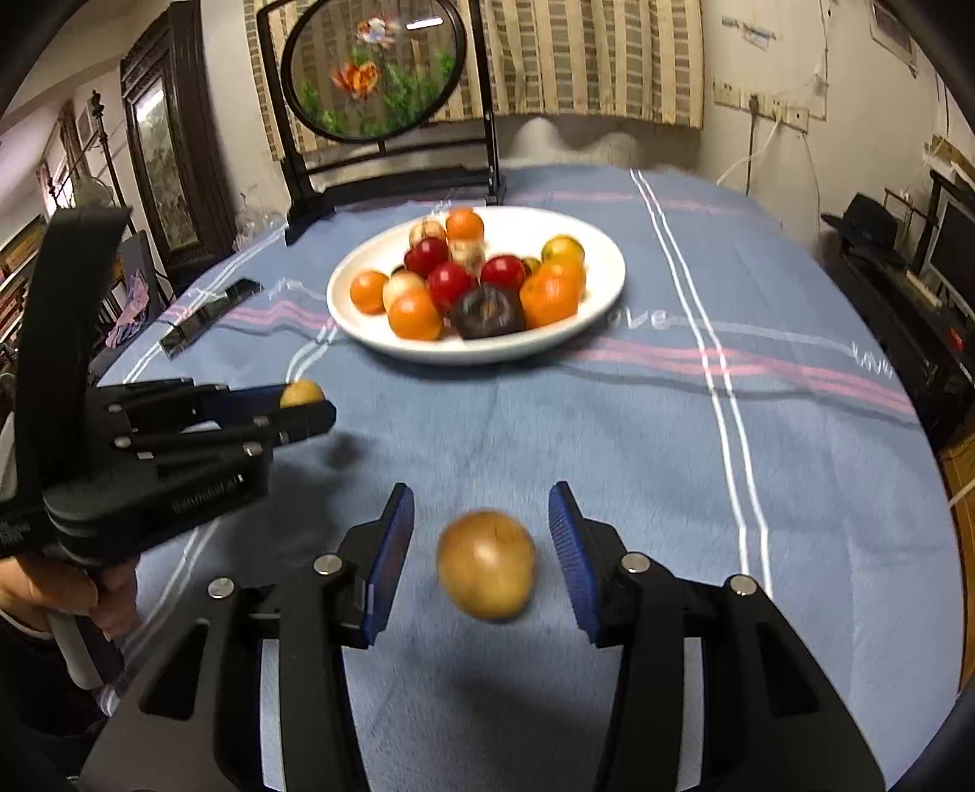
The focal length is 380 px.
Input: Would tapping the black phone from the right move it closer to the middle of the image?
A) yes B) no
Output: B
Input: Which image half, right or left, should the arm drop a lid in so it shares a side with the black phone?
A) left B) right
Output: A
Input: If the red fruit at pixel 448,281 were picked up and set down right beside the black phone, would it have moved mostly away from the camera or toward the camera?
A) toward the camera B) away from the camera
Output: B
